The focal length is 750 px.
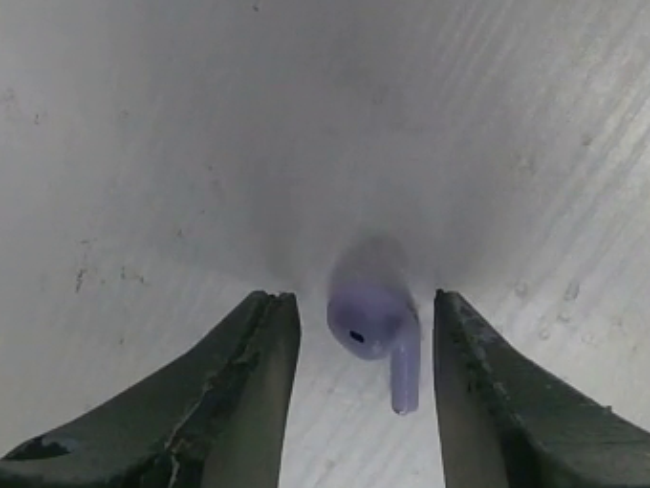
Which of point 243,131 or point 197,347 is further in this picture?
point 243,131

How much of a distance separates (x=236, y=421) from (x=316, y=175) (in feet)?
0.220

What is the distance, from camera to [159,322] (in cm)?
16.6

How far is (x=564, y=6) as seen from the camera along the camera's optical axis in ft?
0.417

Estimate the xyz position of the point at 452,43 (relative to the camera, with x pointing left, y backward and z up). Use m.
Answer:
(-0.023, -0.132, 0.036)

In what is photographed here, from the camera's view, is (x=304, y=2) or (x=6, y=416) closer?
(x=304, y=2)

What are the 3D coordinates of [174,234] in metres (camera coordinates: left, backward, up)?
(0.031, -0.156, 0.002)

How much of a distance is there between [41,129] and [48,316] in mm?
44

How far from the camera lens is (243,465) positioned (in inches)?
3.80

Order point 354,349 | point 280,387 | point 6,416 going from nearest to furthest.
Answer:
point 280,387 < point 354,349 < point 6,416

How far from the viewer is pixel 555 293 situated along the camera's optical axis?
0.152m

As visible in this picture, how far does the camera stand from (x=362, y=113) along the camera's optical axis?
0.140 meters

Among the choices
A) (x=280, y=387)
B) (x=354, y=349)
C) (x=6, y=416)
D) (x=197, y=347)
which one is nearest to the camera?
(x=197, y=347)

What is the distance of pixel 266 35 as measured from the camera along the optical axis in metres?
0.135

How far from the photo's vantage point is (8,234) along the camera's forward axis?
160 millimetres

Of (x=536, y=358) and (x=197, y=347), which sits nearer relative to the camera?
(x=197, y=347)

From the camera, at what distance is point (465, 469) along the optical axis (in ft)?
0.313

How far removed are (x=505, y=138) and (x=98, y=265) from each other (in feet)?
0.289

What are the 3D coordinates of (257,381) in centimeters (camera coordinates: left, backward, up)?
(0.9, -10.5, -1.9)

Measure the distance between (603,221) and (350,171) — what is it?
50 mm

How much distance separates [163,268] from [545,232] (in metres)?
0.079

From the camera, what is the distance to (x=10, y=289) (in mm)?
166
